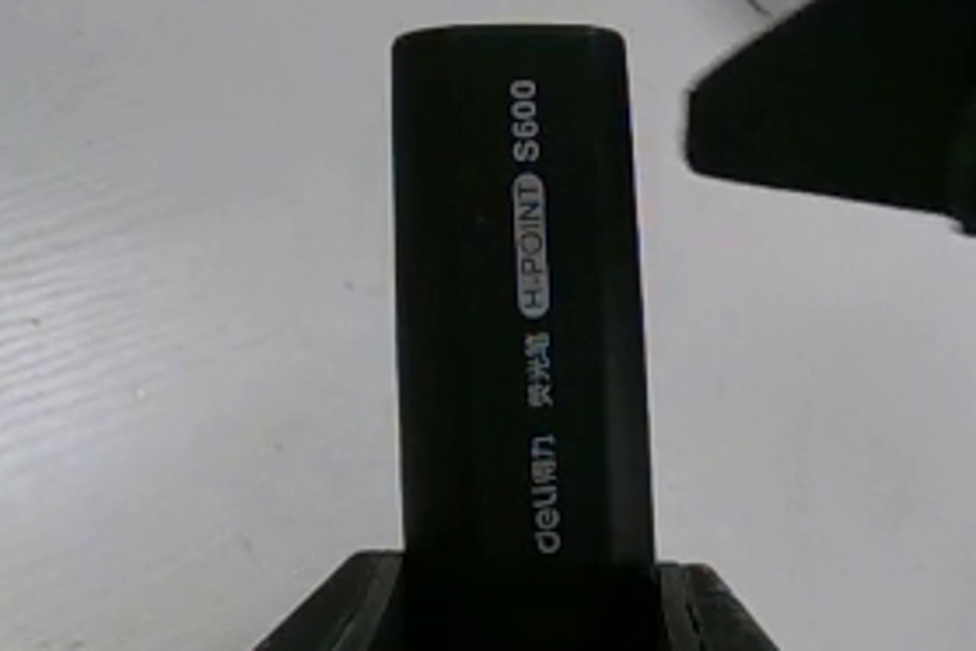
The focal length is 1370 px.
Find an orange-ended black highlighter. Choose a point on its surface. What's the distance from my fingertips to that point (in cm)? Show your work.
Where the fingertips would meet: pixel (533, 586), depth: about 14.9 cm
Orange-ended black highlighter: pixel (526, 477), depth: about 13.5 cm
Ahead = object depth - fingertip depth = 13.5 - 14.9 = -1.4 cm
Right of the fingertips: about 0.0 cm
Down from the fingertips: about -1.2 cm
Straight-line distance = sqrt(ahead^2 + right^2 + down^2) = sqrt((-1.4)^2 + 0.0^2 + (-1.2)^2) = 1.8 cm
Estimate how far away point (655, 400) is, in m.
0.400
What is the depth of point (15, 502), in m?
0.268
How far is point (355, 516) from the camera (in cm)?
31.9
